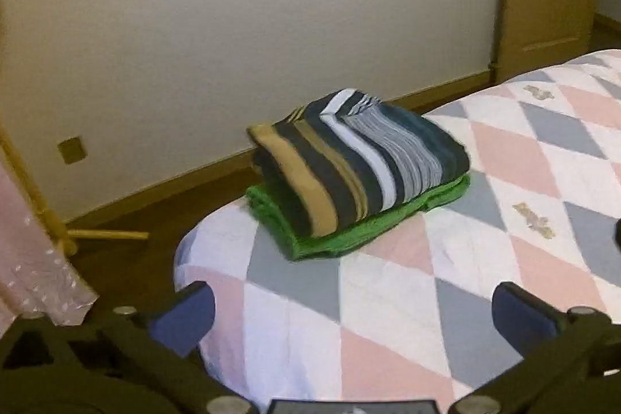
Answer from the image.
The striped garment at column 348, row 156 width (millimeters)?
=> 277 mm.
Depth to the striped garment at column 348, row 156, please. Use millimeters.
=> 603 mm.
